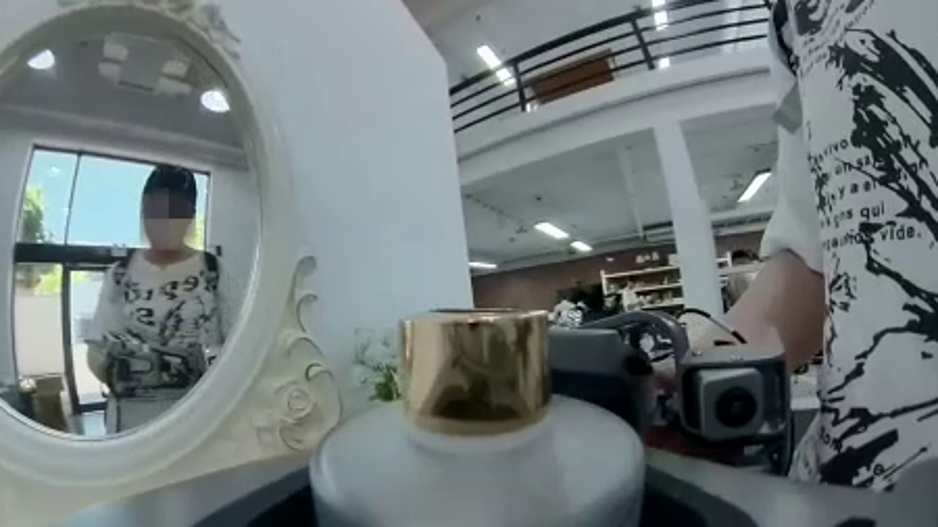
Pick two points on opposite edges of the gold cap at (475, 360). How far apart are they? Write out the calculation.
Real size ≈ 3.1 cm
Edges: (475, 311), (475, 434)
Size in pixels = 434 - 311 = 123 px
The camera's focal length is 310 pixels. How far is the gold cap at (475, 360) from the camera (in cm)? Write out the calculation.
Depth = focal length × real size / size in pixels = 310 × 3.1 / 123 = 7.8 cm
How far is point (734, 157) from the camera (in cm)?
289.4
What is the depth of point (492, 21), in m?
3.354
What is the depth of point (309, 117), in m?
0.513
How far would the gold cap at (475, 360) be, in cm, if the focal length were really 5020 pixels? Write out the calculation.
Depth = focal length × real size / size in pixels = 5020 × 3.1 / 123 = 126.5 cm
